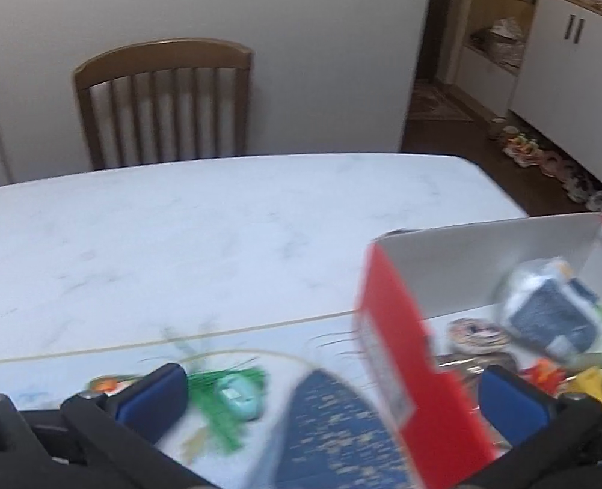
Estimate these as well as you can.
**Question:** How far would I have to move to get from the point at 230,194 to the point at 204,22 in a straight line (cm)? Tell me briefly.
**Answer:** The distance from the point at 230,194 to the point at 204,22 is 76.6 cm.

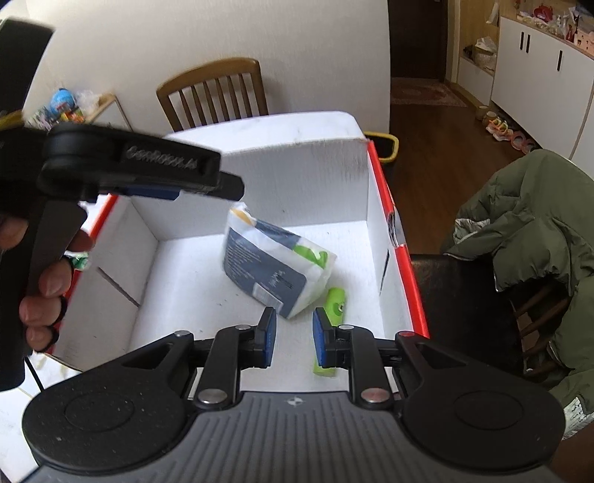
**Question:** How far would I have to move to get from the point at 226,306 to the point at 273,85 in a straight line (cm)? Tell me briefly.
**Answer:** The distance from the point at 226,306 to the point at 273,85 is 111.5 cm.

